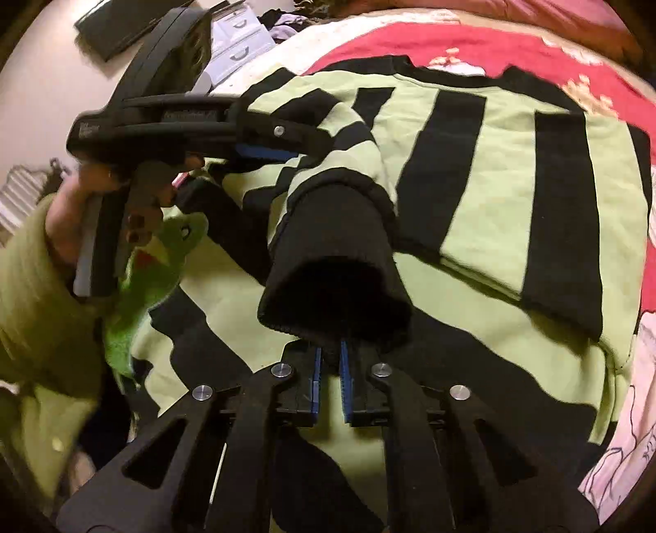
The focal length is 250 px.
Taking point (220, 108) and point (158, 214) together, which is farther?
point (158, 214)

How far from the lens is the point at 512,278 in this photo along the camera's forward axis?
92 mm

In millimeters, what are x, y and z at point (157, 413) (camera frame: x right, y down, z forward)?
(-123, 109, 127)

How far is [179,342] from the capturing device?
0.144 metres

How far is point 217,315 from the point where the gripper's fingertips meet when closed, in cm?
6.8

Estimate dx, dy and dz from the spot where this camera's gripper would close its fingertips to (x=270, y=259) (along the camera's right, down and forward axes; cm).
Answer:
(-3.6, -3.8, 2.2)

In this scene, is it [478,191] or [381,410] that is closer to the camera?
[381,410]

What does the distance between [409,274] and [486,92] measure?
18.5 cm

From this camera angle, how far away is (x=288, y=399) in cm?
6.9

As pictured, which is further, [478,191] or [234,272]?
[234,272]

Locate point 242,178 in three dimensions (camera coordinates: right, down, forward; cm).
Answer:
(-7.6, -7.4, 20.9)

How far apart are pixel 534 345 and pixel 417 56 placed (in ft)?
1.101

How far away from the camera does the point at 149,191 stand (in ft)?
0.427

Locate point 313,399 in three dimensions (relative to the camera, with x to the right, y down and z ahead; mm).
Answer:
(-4, 42, 70)

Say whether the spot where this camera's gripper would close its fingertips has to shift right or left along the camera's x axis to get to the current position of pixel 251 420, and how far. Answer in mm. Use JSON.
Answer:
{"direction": "left", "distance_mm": 21}

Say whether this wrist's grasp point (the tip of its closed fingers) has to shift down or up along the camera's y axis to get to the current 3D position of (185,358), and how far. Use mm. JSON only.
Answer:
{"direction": "down", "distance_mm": 26}

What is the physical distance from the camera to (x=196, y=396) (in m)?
0.062

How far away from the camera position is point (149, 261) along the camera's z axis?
18.2 cm

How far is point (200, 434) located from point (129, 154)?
0.135 m

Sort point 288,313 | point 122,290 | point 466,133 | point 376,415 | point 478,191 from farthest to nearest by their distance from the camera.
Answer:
point 122,290 > point 466,133 > point 478,191 > point 288,313 > point 376,415

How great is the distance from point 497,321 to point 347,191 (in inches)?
3.53

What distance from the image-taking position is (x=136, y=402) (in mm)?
144

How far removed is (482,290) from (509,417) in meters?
0.058

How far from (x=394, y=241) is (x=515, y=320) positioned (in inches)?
2.88

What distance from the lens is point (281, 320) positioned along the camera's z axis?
92 mm

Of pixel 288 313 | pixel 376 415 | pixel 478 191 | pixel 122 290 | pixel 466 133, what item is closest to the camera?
pixel 376 415

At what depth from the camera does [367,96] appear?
0.208 meters
